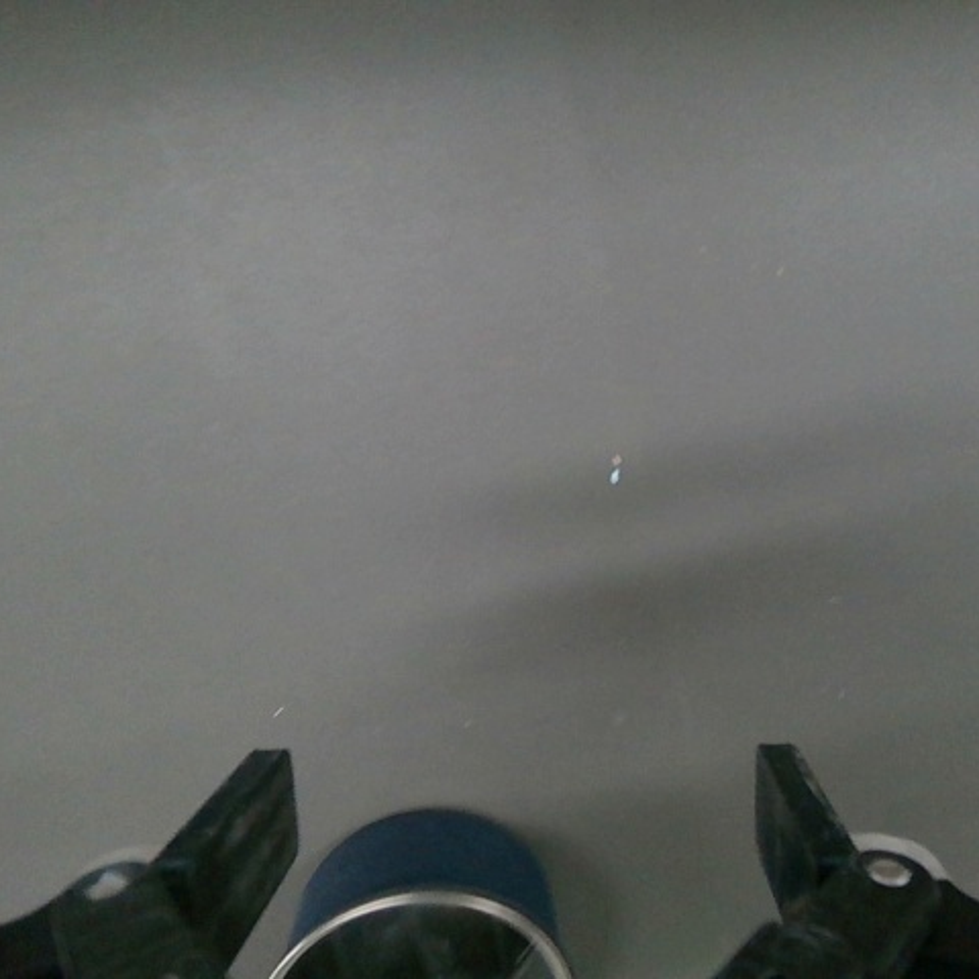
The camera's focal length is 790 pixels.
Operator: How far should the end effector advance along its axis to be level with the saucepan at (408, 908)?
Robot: Roughly 9.2 in.
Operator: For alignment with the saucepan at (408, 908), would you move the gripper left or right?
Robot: For the saucepan at (408, 908), it's left.
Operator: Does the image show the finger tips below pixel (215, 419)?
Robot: Yes.
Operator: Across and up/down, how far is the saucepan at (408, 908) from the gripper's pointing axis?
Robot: Move 3.1 in to the left and 6.9 in down.
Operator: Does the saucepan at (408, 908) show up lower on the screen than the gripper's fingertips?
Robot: Yes.
